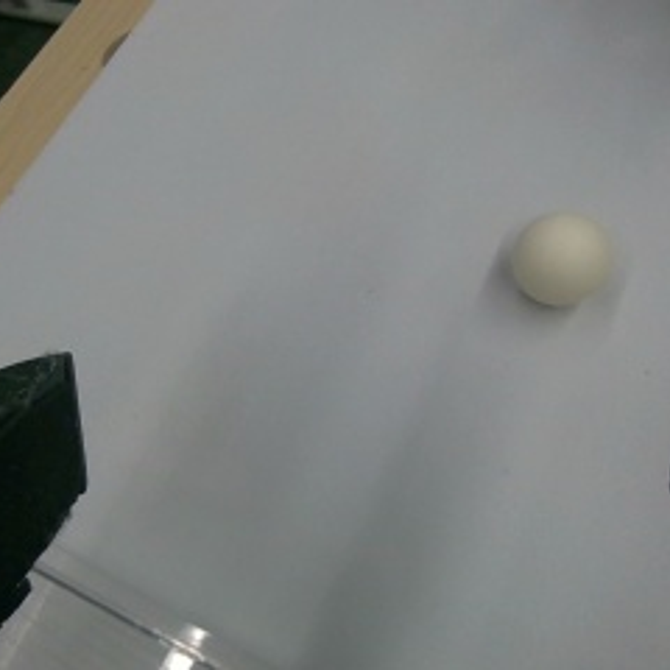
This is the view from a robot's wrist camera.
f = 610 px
1. distance from camera to the ball seen at <562, 258> in inches?
About 9.7 inches
2. In three-dimensional space, how far apart are the box seen at <110, 629> and the ball seen at <562, 258> in inches?
About 9.6 inches
3. For a two-finger grasp, how wide is the ball seen at <562, 258> in inches?
About 1.5 inches
